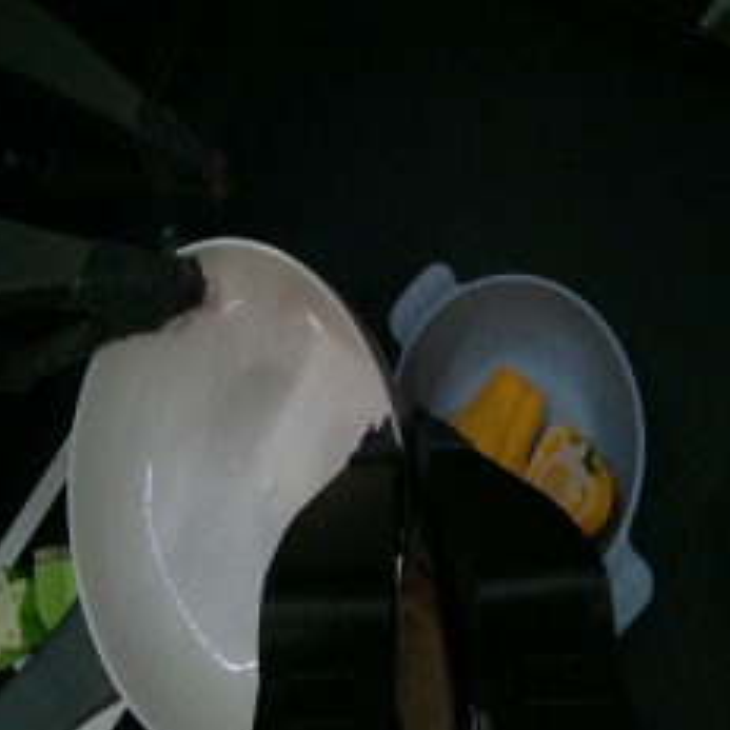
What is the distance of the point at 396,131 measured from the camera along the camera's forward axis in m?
0.338

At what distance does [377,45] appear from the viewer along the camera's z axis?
0.359 m

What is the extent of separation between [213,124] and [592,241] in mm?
303

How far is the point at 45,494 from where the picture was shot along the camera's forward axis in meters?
0.368

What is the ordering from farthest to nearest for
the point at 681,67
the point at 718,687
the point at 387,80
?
the point at 387,80, the point at 681,67, the point at 718,687

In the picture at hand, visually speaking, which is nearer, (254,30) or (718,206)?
(718,206)

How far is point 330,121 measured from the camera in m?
0.363

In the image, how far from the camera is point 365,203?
13.24 inches

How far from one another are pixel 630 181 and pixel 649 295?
5.1 centimetres

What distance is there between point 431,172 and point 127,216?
0.829 feet

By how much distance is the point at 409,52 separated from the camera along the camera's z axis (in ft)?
1.140

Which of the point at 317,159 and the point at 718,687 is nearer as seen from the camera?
the point at 718,687

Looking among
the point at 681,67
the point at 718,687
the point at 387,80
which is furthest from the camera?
the point at 387,80

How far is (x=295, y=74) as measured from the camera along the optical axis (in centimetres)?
38.7

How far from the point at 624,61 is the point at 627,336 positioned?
126 millimetres

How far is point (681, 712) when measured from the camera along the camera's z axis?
0.215 m

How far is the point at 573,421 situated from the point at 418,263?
0.388 ft

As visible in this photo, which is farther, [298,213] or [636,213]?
[298,213]

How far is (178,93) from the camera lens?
0.439m

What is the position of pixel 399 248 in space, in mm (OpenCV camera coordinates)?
(22, -56, 319)

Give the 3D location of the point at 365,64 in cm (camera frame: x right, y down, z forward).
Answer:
(0.0, -16.3, 36.0)

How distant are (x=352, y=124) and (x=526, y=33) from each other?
12.3cm

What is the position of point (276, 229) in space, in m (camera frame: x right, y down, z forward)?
(-0.064, -0.074, 0.362)
